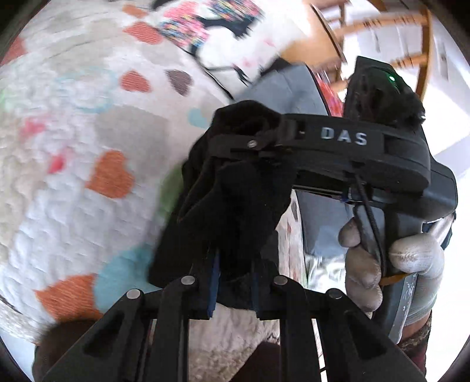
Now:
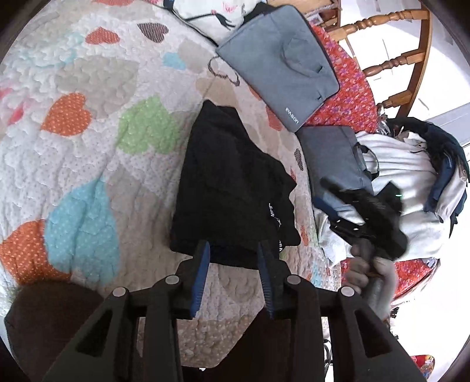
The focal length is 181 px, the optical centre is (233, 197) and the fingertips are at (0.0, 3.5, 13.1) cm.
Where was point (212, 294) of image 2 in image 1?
[225, 331]
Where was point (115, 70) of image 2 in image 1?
[149, 127]
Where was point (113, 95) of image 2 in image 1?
[149, 157]
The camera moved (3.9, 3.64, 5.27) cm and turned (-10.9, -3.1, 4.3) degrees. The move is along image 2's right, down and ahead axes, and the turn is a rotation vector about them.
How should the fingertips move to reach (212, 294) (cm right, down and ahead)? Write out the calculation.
Same point in image 1: (225, 331)
Lens distortion: too large to triangulate
Estimated depth ≈ 19.4 cm
Right of the camera ≈ -2.6 cm
Down from the camera ≈ 11.5 cm
From the fingertips = (right, down, depth) - fingertips = (-2.6, 11.5, 19.4) - (0.0, 3.5, 13.1) = (-2.6, 8.0, 6.3) cm
Between the fingers? no
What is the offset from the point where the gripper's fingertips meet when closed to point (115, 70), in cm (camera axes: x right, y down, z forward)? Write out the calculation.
Same point in image 1: (149, 127)
Lens distortion: too large to triangulate
Estimated depth ≈ 15.6 cm
Right of the camera ≈ -15.7 cm
Down from the camera ≈ -16.8 cm
From the fingertips = (right, down, depth) - fingertips = (-15.7, -16.8, 15.6) - (0.0, 3.5, 13.1) = (-15.7, -20.3, 2.5) cm
Between the fingers? no
